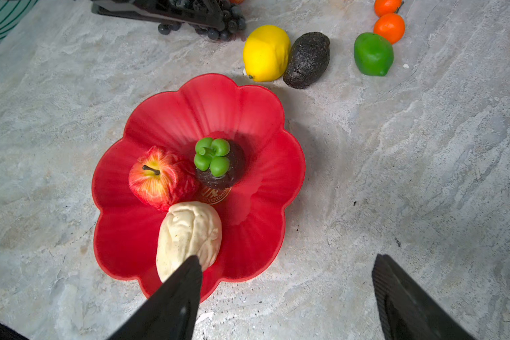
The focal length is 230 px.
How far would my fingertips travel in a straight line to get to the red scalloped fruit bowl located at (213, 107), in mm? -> Estimated at 270 mm.
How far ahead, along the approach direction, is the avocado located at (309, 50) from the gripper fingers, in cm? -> 26.3 cm more.
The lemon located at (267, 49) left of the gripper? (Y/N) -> Y
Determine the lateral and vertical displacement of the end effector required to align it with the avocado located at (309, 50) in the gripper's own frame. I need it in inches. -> To center the avocado located at (309, 50) on the tool axis, the gripper moves 1.4 in to the right and 1.9 in up.
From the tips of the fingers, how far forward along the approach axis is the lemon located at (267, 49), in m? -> 0.273 m forward.
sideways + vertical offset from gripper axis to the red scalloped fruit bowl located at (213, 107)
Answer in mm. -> Move 101 mm to the left and 24 mm down.
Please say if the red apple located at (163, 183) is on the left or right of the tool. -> The answer is left.
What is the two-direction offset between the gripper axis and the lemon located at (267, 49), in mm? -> To center the lemon located at (267, 49) on the tool axis, the gripper moves 22 mm to the left and 48 mm up.
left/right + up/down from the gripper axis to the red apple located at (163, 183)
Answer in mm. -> To center the red apple located at (163, 183) on the tool axis, the gripper moves 129 mm to the left and 63 mm down.
